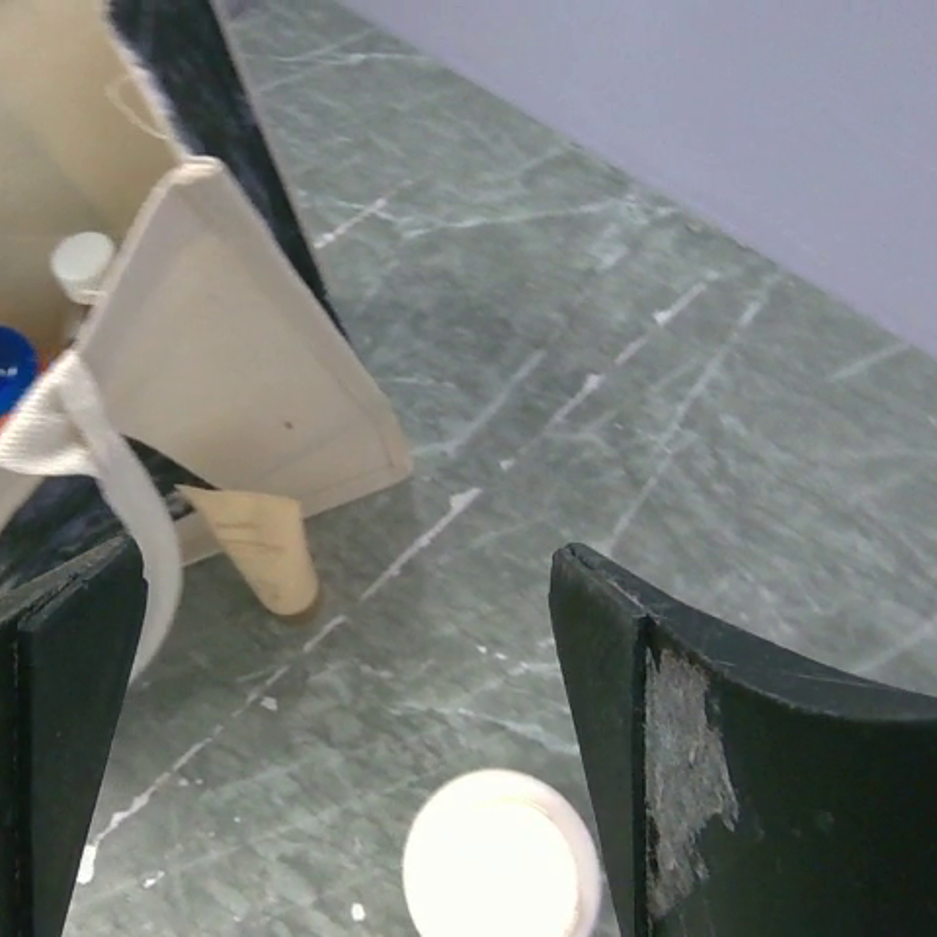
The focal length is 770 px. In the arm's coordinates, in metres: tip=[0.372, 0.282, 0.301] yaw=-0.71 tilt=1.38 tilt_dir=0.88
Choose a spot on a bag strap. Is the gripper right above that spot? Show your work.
Bag strap: at (108, 469)
Going straight down, the gripper lands at: (420, 758)
Error right in the picture ≈ -0.081 m
Error up in the picture ≈ 0.048 m
Picture right, in the arm's axes = (cos(yaw), sin(yaw)) = (cos(-0.71), sin(-0.71)) = (0.758, -0.652)
Picture up, in the arm's axes = (-sin(yaw), cos(yaw)) = (0.652, 0.758)
Move = error right · picture right + error up · picture up = -0.081 · (0.758, -0.652) + 0.048 · (0.652, 0.758) = (-0.030, 0.089) m
Target = tip + move = (0.372, 0.282) + (-0.030, 0.089) = (0.342, 0.371) m
Length of the move = √((-0.030)² + 0.089²) = 0.094 m
Lined up (within 0.02 m)? 0.094 ≥ 0.02, so no
